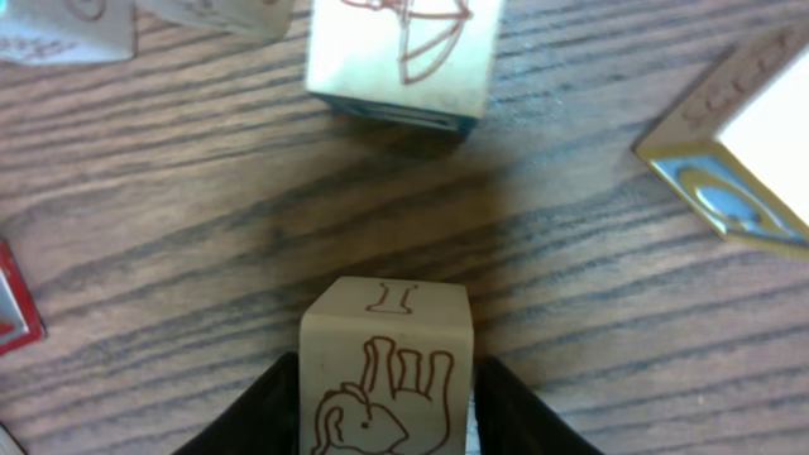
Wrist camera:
The hand-frame displacement from the fingertips to the blue-faced cube near (733, 152) is 0.05 meters right, 0.06 meters up and 0.01 meters back.
